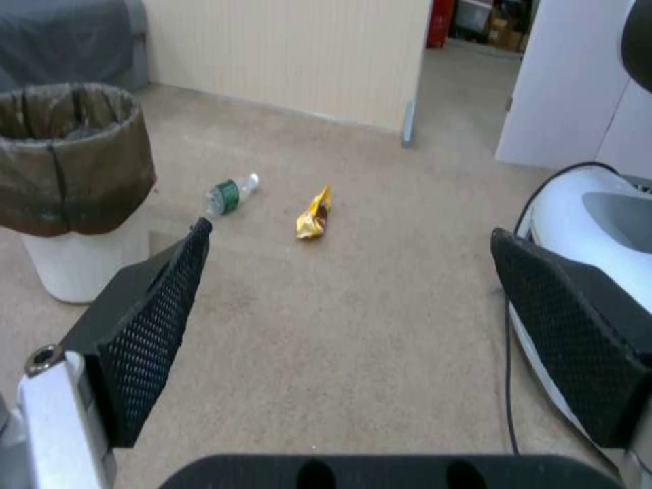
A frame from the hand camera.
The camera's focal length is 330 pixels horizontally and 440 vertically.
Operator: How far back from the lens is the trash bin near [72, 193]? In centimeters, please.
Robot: 52.9 centimeters
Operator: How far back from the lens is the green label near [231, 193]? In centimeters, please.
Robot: 88.8 centimeters
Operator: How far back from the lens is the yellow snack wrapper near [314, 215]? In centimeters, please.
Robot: 91.6 centimeters
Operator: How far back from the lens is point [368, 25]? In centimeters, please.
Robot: 133.2 centimeters
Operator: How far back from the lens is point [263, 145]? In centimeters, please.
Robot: 122.8 centimeters
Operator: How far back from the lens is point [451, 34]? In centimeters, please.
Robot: 372.0 centimeters
